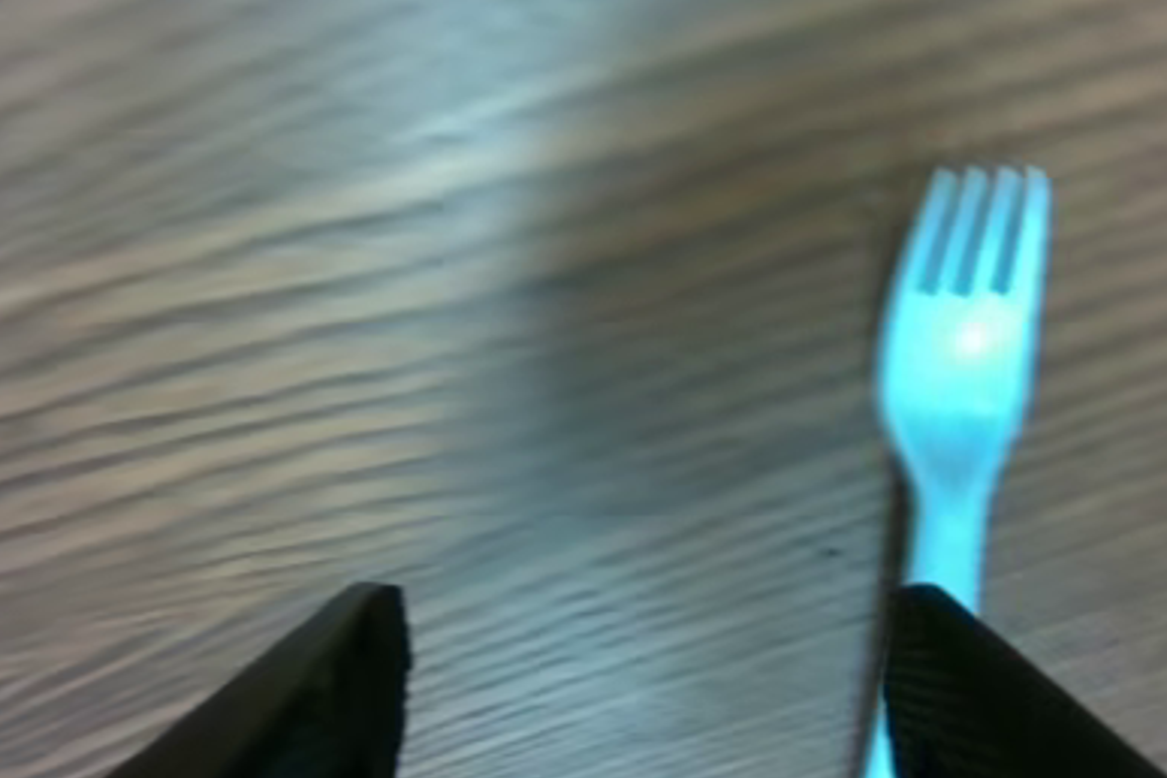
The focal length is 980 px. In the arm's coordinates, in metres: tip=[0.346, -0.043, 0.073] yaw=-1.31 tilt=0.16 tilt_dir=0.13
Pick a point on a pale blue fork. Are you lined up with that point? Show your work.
Pale blue fork: at (969, 284)
Where the gripper would land: (619, 359)
Offset right in the picture ≈ 0.057 m
Offset up in the picture ≈ 0.017 m
Picture right, in the arm's axes = (cos(yaw), sin(yaw)) = (cos(-1.31), sin(-1.31)) = (0.258, -0.966)
Picture up, in the arm's axes = (-sin(yaw), cos(yaw)) = (0.966, 0.258)
Move = offset right × picture right + offset up × picture up = 0.057 × (0.258, -0.966) + 0.017 × (0.966, 0.258) = (0.031, -0.051) m
Goal = tip + move = (0.346, -0.043) + (0.031, -0.051) = (0.377, -0.094) m
Length of the move = √(0.031² + (-0.051)²) = 0.060 m
Lined up (within 0.02 m)? 0.060 ≥ 0.02, so no
